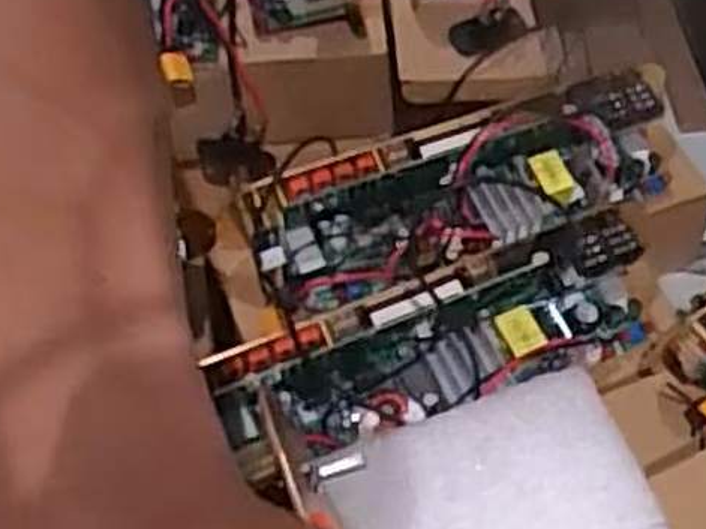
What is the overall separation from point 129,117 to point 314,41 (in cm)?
46.6

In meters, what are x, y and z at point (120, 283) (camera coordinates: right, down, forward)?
(-0.040, 0.003, 0.214)

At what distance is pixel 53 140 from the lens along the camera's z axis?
0.756 ft

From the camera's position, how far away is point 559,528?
0.318 m

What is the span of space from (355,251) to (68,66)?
0.435 meters

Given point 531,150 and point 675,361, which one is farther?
point 531,150

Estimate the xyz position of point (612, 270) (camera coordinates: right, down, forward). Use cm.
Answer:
(14.5, 0.4, 62.8)

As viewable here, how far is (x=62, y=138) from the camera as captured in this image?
9.15 inches

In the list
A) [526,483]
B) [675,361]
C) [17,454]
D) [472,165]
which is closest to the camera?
[17,454]

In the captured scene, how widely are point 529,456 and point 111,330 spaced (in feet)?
0.526

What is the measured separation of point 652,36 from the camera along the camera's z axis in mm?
841

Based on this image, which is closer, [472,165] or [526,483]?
[526,483]

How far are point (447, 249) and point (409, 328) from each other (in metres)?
0.064

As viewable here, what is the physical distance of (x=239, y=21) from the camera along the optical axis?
0.716m

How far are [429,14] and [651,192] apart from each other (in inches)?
7.08

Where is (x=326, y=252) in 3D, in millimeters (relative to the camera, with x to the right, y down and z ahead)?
(-14, -7, 679)

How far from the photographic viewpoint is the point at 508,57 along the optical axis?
2.244ft

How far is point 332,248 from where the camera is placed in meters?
0.678

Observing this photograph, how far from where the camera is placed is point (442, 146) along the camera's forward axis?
0.665 m

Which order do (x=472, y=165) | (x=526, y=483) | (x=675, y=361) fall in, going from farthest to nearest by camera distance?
(x=472, y=165) → (x=675, y=361) → (x=526, y=483)

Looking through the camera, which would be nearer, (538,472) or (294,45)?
(538,472)

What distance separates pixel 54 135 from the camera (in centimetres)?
23.2

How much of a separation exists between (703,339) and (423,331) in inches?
5.89
